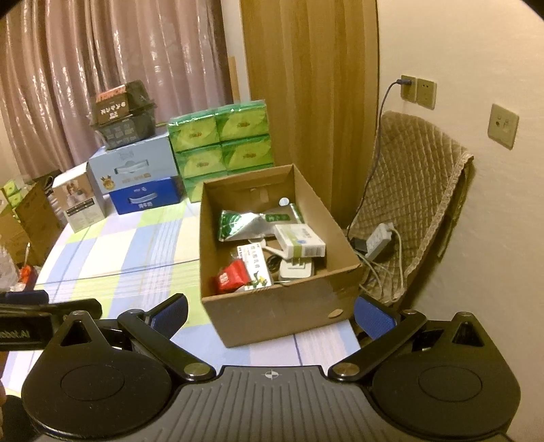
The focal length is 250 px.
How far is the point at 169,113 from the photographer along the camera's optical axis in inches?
56.25

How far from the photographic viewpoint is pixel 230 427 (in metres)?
0.039

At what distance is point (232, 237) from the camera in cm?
55.1

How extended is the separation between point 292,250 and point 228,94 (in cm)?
136.5

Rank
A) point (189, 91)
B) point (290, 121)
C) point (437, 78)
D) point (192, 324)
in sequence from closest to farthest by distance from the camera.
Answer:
point (192, 324) < point (437, 78) < point (290, 121) < point (189, 91)

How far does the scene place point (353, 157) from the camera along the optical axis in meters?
0.993

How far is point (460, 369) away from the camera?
0.152 feet

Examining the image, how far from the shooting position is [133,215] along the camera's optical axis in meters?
0.723

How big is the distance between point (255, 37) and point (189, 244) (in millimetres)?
670

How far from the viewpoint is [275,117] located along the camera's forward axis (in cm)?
82.4

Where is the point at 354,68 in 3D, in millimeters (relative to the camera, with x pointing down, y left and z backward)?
(-612, -307, -752)

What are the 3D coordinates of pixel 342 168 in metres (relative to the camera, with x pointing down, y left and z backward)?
(-0.281, -0.300, -1.016)

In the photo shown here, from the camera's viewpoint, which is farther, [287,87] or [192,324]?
[287,87]

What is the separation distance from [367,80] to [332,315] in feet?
2.845

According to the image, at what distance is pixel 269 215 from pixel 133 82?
0.524 meters

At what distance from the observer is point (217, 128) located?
60.9 cm

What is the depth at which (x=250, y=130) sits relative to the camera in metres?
0.622

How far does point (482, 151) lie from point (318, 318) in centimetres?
59.1

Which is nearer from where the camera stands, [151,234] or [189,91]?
[151,234]

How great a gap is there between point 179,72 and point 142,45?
0.329 metres

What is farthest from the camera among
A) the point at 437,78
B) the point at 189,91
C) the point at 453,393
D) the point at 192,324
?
the point at 189,91

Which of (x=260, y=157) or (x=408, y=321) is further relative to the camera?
(x=260, y=157)

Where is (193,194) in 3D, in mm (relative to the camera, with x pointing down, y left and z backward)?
(-119, 224, -716)
